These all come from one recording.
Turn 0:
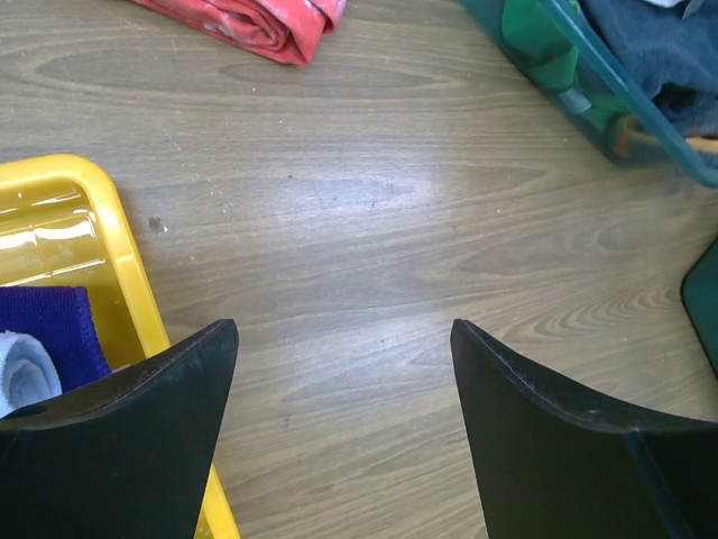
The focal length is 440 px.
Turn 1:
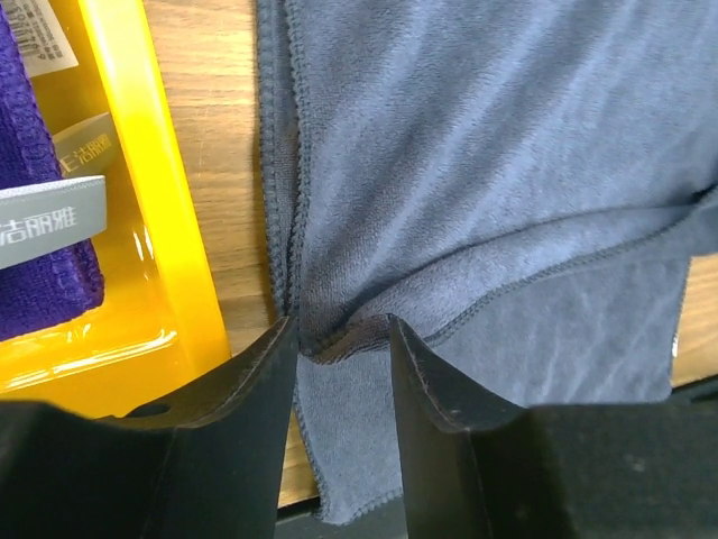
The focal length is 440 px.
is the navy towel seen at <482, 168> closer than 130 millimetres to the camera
No
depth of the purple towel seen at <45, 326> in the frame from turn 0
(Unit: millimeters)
190 millimetres
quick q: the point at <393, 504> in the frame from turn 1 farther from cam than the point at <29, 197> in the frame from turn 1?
Yes
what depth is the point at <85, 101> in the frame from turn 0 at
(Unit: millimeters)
244 millimetres
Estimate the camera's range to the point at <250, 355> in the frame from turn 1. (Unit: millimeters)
109 millimetres
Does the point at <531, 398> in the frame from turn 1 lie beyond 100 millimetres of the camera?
Yes
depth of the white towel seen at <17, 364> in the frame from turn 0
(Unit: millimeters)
172 millimetres
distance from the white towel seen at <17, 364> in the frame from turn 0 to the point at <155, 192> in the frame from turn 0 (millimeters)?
123 millimetres
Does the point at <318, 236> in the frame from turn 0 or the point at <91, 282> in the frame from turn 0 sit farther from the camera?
The point at <318, 236> in the frame from turn 0
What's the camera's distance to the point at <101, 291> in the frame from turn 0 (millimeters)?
247 millimetres
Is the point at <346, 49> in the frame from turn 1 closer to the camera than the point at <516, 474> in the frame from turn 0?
No
